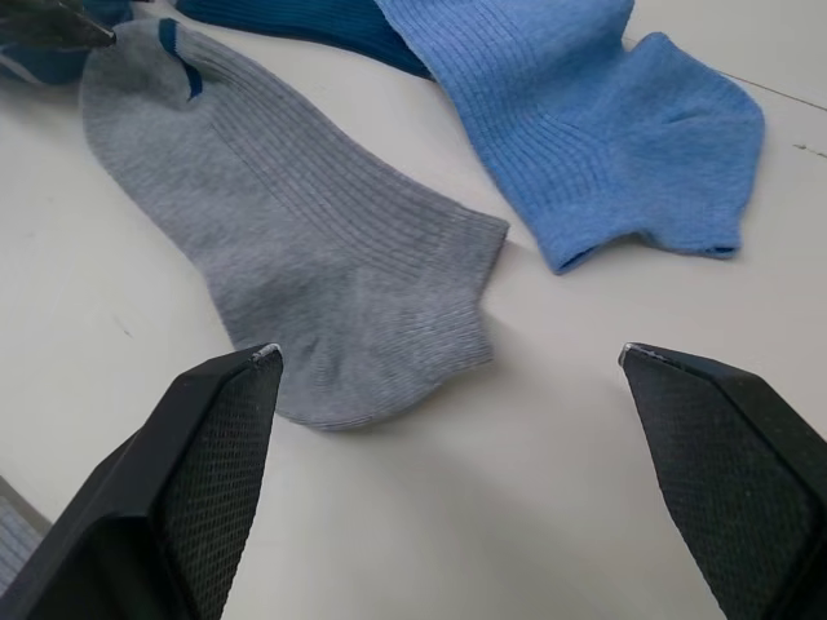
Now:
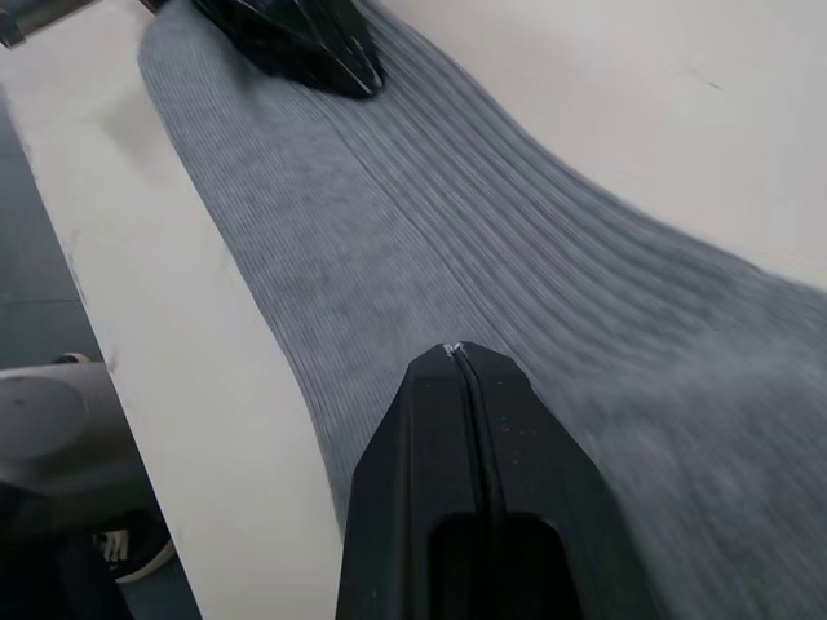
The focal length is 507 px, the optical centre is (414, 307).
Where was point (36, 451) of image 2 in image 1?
out of view
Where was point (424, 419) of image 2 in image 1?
on the gripper
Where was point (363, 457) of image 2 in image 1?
on the gripper
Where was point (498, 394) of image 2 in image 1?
on the gripper
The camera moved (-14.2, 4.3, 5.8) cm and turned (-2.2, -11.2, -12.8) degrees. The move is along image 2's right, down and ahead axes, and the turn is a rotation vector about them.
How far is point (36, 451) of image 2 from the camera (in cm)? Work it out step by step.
Same point in image 1: out of view, so can't triangulate
Estimated depth ≈ 25.0 cm
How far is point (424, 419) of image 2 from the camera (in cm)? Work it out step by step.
Same point in image 1: it moves with the camera, so can't triangulate
Estimated depth ≈ 6.8 cm
